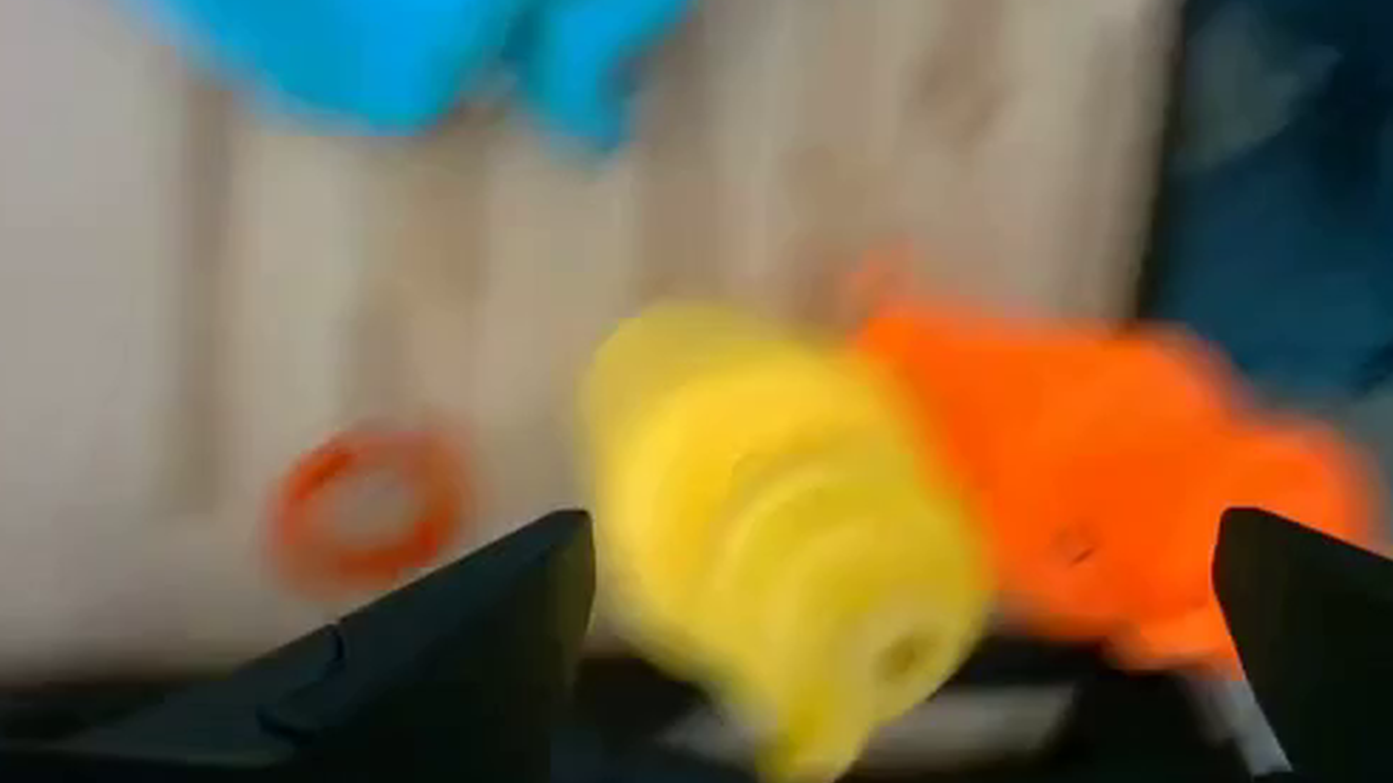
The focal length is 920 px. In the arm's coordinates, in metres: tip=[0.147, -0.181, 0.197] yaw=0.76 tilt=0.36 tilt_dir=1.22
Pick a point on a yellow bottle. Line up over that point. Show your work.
Yellow bottle: at (795, 577)
Going straight down, the gripper lands at: (763, 414)
Gap right in the image ≈ -0.007 m (measured in the arm's xy plane; from this camera angle, the point appears right of the landing spot)
Gap up in the image ≈ -0.016 m
Image right, in the arm's axes = (cos(yaw), sin(yaw)) = (cos(0.76), sin(0.76)) = (0.725, 0.689)
Image up, in the arm's axes = (-sin(yaw), cos(yaw)) = (-0.689, 0.725)
Move = gap right * image right + gap up * image up = -0.007 * (0.725, 0.689) + (-0.016) * (-0.689, 0.725) = (0.006, -0.016) m
New position = tip + move = (0.147, -0.181) + (0.006, -0.016) = (0.153, -0.197) m
Length of the move = sqrt(0.006^2 + (-0.016)^2) = 0.017 m
Lined up before moving (within 0.02 m)? 0.017 < 0.02, so yes
